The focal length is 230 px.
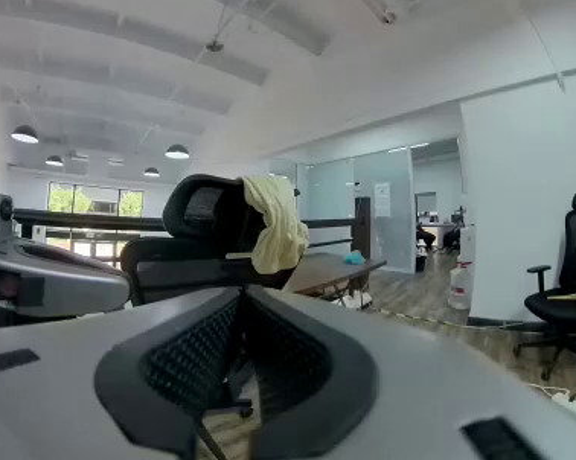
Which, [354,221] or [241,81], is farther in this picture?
[241,81]

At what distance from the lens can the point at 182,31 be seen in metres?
2.253

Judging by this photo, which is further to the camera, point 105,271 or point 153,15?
point 153,15

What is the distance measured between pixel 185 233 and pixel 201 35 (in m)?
3.562

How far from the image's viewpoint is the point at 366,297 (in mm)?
2852

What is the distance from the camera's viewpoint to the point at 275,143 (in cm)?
397.0

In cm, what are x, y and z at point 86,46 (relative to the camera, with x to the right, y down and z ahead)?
(-312.5, -274.8, 197.6)

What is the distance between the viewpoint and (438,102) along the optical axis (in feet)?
6.688

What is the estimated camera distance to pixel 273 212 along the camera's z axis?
1.349 ft

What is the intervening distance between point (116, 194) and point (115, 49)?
364.8cm

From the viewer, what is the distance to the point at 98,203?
4611mm

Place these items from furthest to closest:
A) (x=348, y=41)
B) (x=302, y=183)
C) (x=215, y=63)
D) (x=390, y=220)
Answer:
(x=302, y=183)
(x=390, y=220)
(x=215, y=63)
(x=348, y=41)

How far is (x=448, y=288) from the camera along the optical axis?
10.487 feet

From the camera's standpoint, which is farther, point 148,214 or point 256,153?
point 148,214

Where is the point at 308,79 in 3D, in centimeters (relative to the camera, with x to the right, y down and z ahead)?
(41.0, -240.0, 323.6)

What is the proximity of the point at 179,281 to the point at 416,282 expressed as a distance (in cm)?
408.1

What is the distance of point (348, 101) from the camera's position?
2868 mm

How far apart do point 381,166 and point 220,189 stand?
463.9 cm

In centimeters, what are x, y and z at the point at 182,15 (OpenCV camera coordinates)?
(-133.2, -279.0, 197.7)

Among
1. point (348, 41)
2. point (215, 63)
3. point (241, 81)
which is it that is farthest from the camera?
point (241, 81)

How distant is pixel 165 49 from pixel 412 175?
4.800 m

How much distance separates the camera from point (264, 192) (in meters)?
0.414

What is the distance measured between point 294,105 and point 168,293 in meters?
3.809
